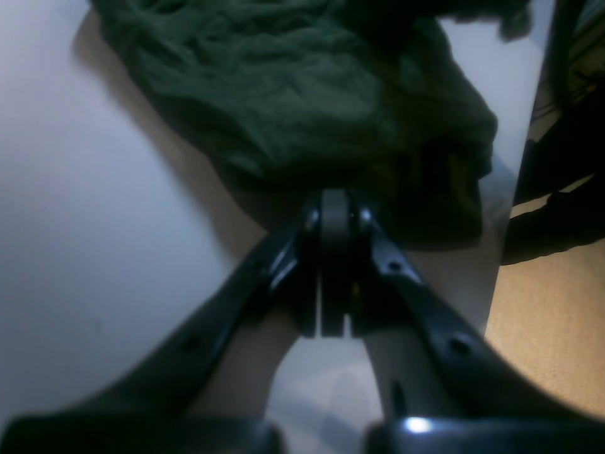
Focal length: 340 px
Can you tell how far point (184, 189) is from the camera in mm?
197
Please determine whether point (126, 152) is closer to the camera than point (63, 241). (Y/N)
N
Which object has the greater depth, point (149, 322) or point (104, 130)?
point (104, 130)
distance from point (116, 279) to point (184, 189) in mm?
58
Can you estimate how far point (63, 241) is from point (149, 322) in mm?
54
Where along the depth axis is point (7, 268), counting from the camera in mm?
157
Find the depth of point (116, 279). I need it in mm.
169
